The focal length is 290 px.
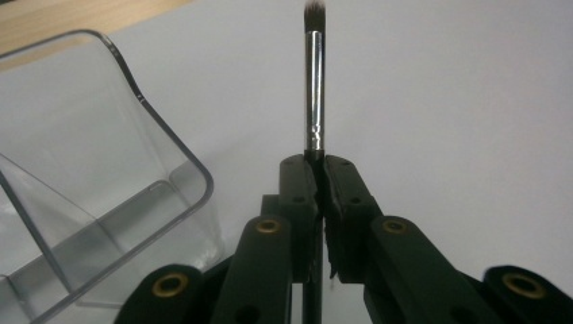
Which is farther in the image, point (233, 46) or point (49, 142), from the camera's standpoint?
point (233, 46)

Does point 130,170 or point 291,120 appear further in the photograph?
point 291,120

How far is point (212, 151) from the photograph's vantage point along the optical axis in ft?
0.60

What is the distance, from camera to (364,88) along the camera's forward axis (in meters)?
0.23

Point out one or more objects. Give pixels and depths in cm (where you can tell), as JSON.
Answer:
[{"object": "clear box", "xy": [102, 196]}, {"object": "brush", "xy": [314, 87], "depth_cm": 10.8}]

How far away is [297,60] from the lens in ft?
0.77

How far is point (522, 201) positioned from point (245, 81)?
21.6 centimetres

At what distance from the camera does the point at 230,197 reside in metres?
0.17

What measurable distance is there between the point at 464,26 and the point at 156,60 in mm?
290

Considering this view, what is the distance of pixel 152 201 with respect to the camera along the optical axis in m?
0.16

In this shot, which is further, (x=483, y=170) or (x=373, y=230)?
(x=483, y=170)

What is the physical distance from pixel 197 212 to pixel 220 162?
0.339 ft

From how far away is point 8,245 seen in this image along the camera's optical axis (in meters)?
0.14

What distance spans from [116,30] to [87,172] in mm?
119

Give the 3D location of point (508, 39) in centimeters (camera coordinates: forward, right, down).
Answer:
(29.1, 22.2, -12.3)

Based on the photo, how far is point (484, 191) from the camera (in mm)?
204

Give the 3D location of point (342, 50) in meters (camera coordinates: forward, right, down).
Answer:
(0.247, 0.047, -0.094)

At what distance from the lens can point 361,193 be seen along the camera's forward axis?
8.3 centimetres
